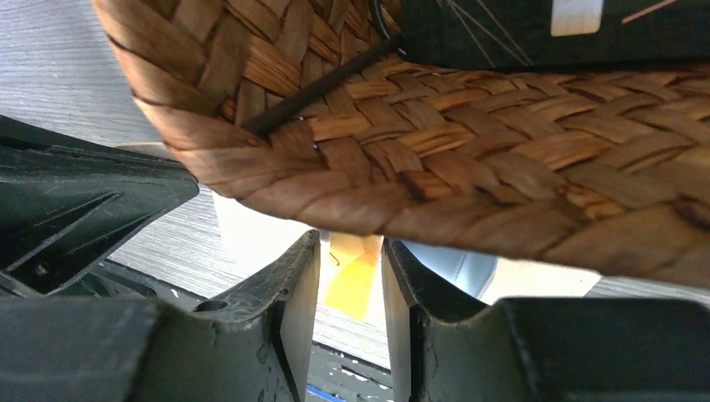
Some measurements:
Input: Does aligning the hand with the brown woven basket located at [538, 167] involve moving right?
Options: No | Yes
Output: Yes
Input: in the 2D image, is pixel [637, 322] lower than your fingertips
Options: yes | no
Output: yes
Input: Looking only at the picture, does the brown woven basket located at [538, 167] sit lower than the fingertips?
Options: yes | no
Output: no
